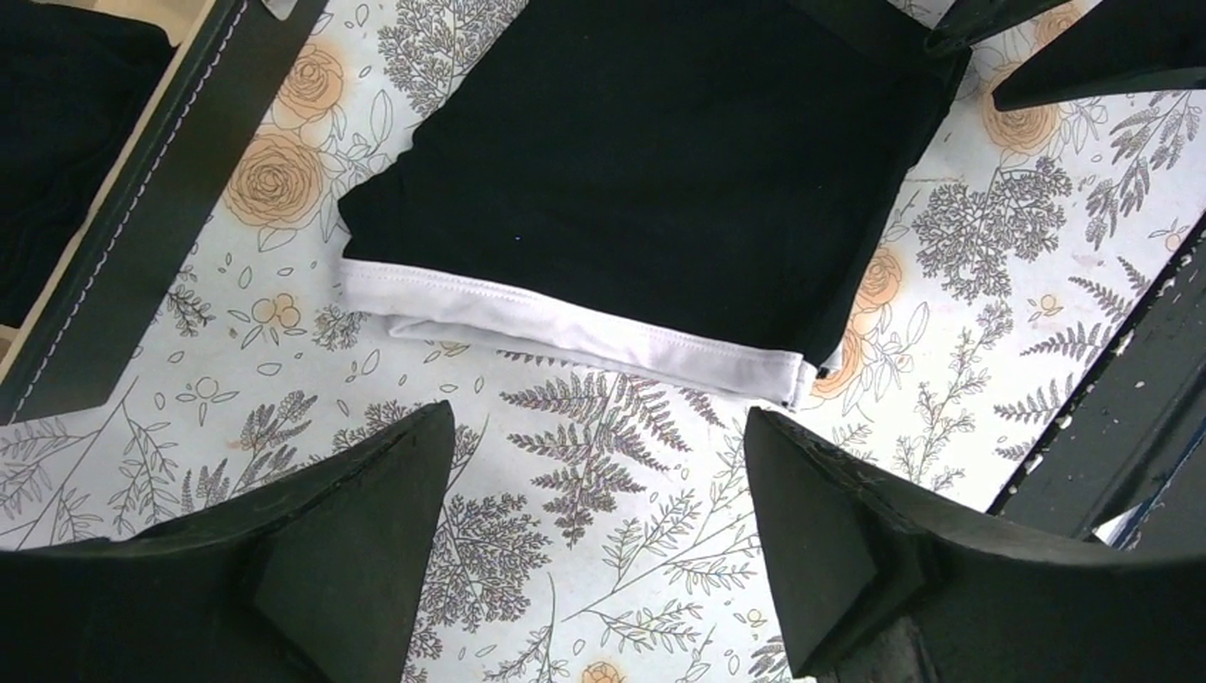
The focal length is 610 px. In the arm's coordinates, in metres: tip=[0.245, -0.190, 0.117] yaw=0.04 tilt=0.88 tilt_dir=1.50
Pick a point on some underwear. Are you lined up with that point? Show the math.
Underwear: pixel (622, 219)
Going straight down, the gripper lands at: (565, 393)
Gap right in the picture ~ 0.022 m
Gap up in the picture ~ 0.070 m
Picture right, in the arm's axes = (cos(yaw), sin(yaw)) = (cos(0.04), sin(0.04)) = (0.999, 0.040)
Picture up, in the arm's axes = (-sin(yaw), cos(yaw)) = (-0.040, 0.999)
Move = gap right * picture right + gap up * picture up = 0.022 * (0.999, 0.040) + 0.070 * (-0.040, 0.999) = (0.019, 0.071) m
Goal = tip + move = (0.245, -0.190) + (0.019, 0.071) = (0.264, -0.119) m
Length of the move = sqrt(0.019**2 + 0.071**2) = 0.073 m
Lined up (within 0.02 m)? 0.073 >= 0.02, so no
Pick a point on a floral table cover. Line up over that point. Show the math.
Floral table cover: pixel (596, 572)
Going straight down, the gripper lands at: (565, 393)
Gap right in the picture ~ 0.014 m
Gap up in the picture ~ -0.077 m
Picture right, in the arm's axes = (cos(yaw), sin(yaw)) = (cos(0.04), sin(0.04)) = (0.999, 0.040)
Picture up, in the arm's axes = (-sin(yaw), cos(yaw)) = (-0.040, 0.999)
Move = gap right * picture right + gap up * picture up = 0.014 * (0.999, 0.040) + (-0.077) * (-0.040, 0.999) = (0.017, -0.076) m
Goal = tip + move = (0.245, -0.190) + (0.017, -0.076) = (0.262, -0.266) m
Length of the move = sqrt(0.017**2 + (-0.076)**2) = 0.078 m
Lined up to begin with (within 0.02 m)? 0.078 >= 0.02, so no
